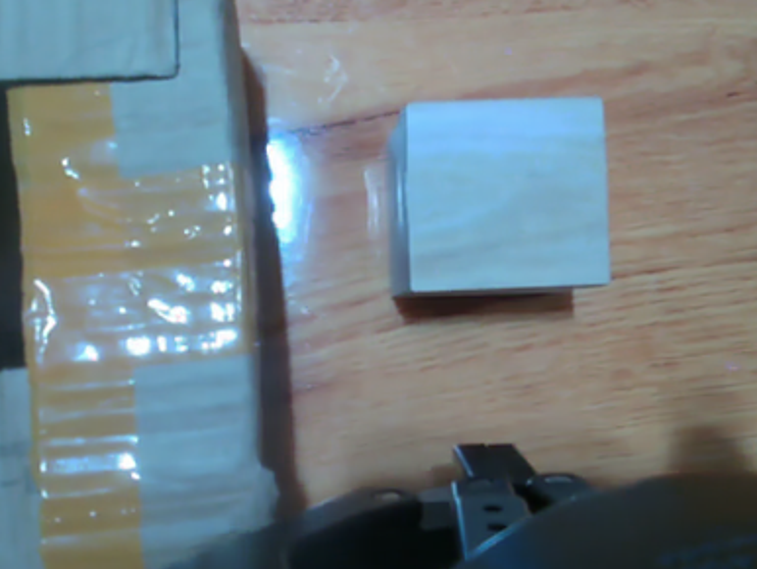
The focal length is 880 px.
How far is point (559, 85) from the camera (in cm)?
33.2
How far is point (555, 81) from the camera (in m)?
0.332
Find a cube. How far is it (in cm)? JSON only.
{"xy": [495, 159], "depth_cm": 26.8}
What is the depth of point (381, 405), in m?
0.320
